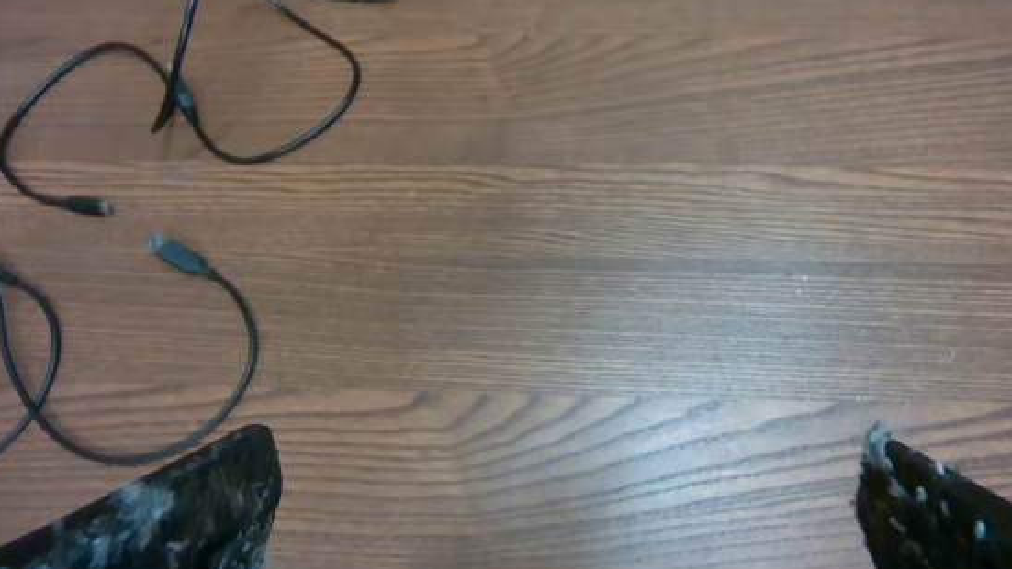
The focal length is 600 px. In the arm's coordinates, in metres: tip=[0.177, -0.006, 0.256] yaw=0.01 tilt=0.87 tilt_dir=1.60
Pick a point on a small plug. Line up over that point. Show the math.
Small plug: pixel (168, 248)
Going straight down, the gripper lands at: (581, 500)
Gap right in the image: about -0.281 m
Gap up in the image: about 0.154 m
Image right, in the arm's axes = (cos(yaw), sin(yaw)) = (cos(0.01), sin(0.01)) = (1.000, 0.010)
Image up, in the arm's axes = (-sin(yaw), cos(yaw)) = (-0.010, 1.000)
Move = gap right * image right + gap up * image up = -0.281 * (1.000, 0.010) + 0.154 * (-0.010, 1.000) = (-0.283, 0.151) m
Goal = tip + move = (0.177, -0.006) + (-0.283, 0.151) = (-0.106, 0.145) m
Length of the move = sqrt((-0.283)^2 + 0.151^2) = 0.321 m
Lined up to begin with (within 0.02 m)? 0.321 >= 0.02, so no
